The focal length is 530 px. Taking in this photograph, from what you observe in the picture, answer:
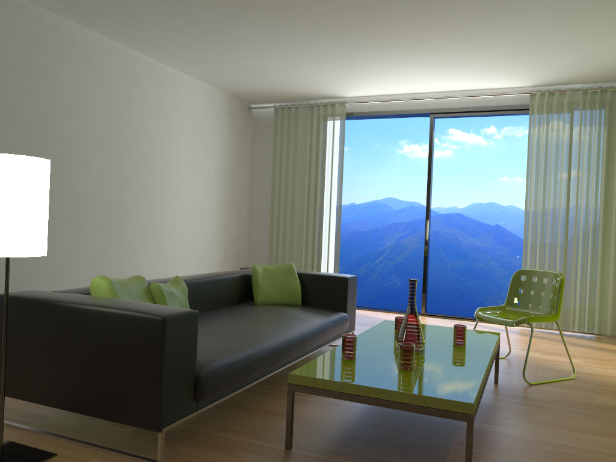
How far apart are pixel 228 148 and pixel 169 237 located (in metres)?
1.57

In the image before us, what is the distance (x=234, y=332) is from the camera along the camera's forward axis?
3.14 metres

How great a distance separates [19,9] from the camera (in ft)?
13.1

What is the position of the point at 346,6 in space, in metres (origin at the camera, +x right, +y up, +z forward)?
(0.28, 1.64, 3.90)

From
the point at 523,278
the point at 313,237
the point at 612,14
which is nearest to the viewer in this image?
the point at 612,14

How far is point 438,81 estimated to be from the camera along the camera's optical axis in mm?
5745

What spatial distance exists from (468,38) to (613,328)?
333 cm

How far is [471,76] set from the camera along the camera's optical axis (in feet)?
18.0

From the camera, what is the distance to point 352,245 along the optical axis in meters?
12.6

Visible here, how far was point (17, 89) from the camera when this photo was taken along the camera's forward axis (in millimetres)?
4014

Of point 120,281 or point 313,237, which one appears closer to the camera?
point 120,281

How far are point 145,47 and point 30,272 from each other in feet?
7.61

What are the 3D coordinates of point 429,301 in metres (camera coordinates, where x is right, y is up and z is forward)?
(2.83, -1.64, 12.40)

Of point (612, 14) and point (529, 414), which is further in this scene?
point (612, 14)

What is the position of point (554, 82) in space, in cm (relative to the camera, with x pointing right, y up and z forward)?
(258, 156, 558)

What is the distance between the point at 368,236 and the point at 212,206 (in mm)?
6668

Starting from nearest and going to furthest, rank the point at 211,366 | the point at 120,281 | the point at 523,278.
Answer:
1. the point at 211,366
2. the point at 120,281
3. the point at 523,278

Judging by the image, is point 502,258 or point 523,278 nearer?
point 523,278

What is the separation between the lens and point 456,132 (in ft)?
40.2

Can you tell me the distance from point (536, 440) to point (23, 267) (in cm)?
373

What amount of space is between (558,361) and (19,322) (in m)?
3.92

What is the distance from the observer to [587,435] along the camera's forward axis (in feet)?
9.01

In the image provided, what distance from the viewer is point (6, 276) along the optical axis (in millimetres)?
2167
